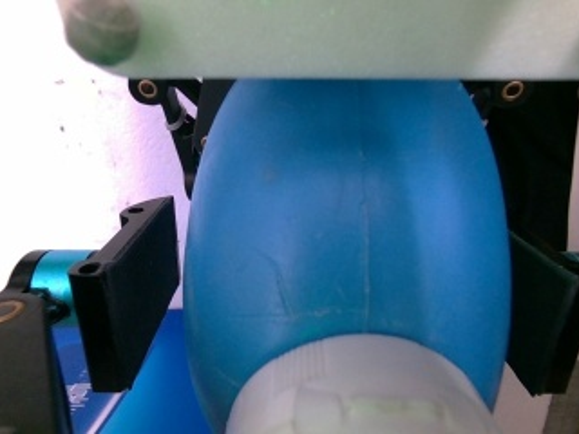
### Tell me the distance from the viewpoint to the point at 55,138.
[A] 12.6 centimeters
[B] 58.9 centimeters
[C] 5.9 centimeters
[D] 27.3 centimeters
[D] 27.3 centimeters

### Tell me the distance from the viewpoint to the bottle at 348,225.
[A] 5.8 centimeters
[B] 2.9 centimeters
[A] 5.8 centimeters

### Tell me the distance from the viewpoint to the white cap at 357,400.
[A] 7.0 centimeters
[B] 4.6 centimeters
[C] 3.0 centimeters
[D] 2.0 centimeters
[B] 4.6 centimeters

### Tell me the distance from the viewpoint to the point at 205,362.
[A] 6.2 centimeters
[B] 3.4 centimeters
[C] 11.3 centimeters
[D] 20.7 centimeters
[A] 6.2 centimeters

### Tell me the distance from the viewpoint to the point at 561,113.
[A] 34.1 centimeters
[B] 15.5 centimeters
[A] 34.1 centimeters

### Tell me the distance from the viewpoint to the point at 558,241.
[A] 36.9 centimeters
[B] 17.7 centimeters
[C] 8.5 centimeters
[A] 36.9 centimeters

